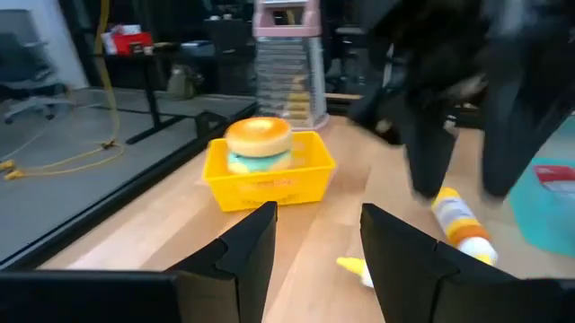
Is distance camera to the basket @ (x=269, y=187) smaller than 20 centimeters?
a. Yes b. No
b
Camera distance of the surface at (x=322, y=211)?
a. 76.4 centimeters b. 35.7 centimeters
b
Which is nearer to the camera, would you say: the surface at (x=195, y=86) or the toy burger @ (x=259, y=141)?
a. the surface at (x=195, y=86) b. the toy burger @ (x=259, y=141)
b
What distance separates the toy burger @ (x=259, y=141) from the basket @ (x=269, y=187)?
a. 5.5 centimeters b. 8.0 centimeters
a
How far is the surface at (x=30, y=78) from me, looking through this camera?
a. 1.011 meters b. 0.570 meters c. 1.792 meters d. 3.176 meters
d
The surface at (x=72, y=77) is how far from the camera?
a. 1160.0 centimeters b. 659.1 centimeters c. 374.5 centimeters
c
